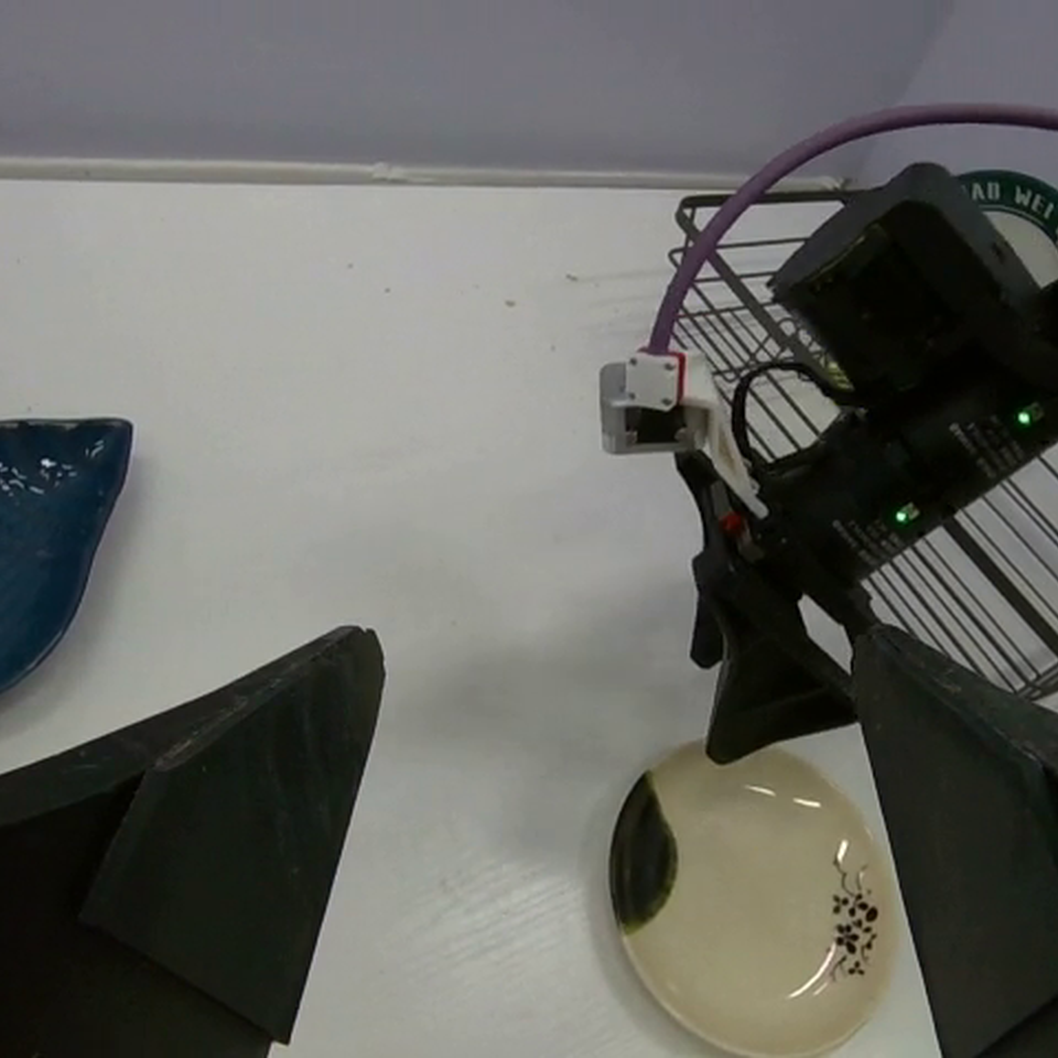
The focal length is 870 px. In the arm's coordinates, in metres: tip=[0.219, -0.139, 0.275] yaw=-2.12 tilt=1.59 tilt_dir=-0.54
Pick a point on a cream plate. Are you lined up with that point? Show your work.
Cream plate: at (741, 904)
Spot straight below the gripper: (409, 988)
Offset right in the picture: about 0.150 m
Offset up in the picture: about 0.048 m
Picture right, in the arm's axes = (cos(yaw), sin(yaw)) = (cos(-2.12), sin(-2.12)) = (-0.522, -0.853)
Picture up, in the arm's axes = (-sin(yaw), cos(yaw)) = (0.853, -0.522)
Move = offset right * picture right + offset up * picture up = 0.150 * (-0.522, -0.853) + 0.048 * (0.853, -0.522) = (-0.037, -0.153) m
Goal = tip + move = (0.219, -0.139) + (-0.037, -0.153) = (0.182, -0.292) m
Length of the move = sqrt((-0.037)^2 + (-0.153)^2) = 0.157 m
Lined up (within 0.02 m)? 0.157 >= 0.02, so no
